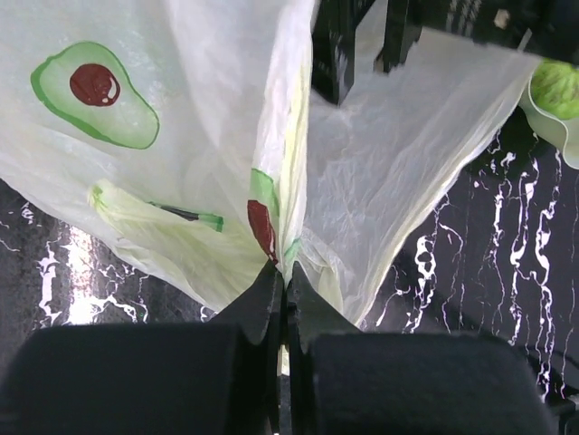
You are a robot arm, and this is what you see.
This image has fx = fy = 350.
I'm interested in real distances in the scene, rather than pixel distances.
point (514, 256) → point (541, 318) length: 9.2 centimetres
point (404, 14)/point (548, 120) farther from lens: point (548, 120)
sensor-to-point (541, 318) distance: 41.2 centimetres
point (521, 379) observed depth: 3.3 centimetres
measured depth of point (155, 317): 26.3 centimetres
point (514, 256) distance from viewpoint: 39.0 centimetres
dist point (155, 317) to point (548, 120): 38.3 centimetres
